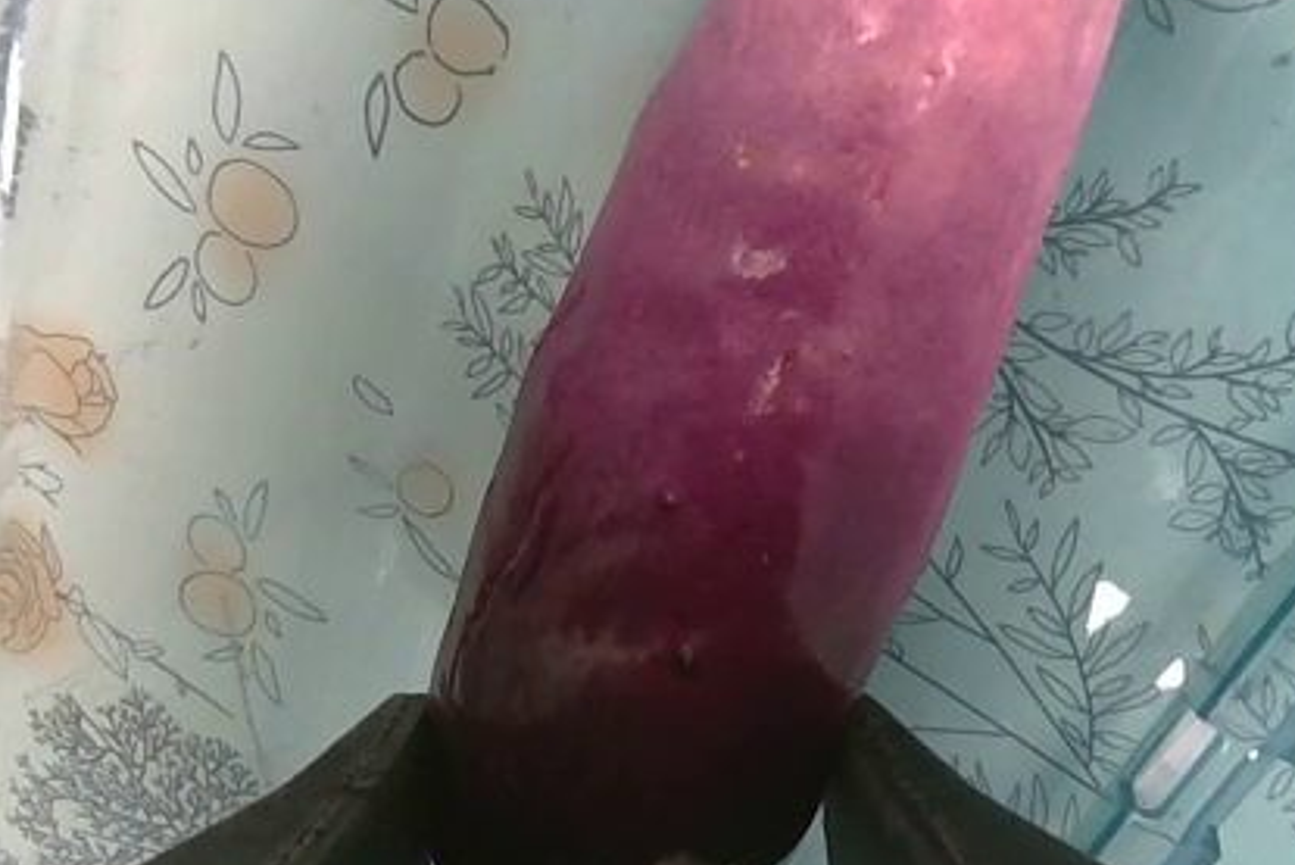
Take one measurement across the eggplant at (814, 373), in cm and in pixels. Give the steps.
Real size ≈ 4.0 cm
Endpoints: (568, 285), (973, 431)
Size in pixels = √((973 − 568)² + (431 − 285)²) = 431 px
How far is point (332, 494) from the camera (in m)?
0.17
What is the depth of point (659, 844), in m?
0.12
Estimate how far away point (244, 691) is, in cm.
19.2
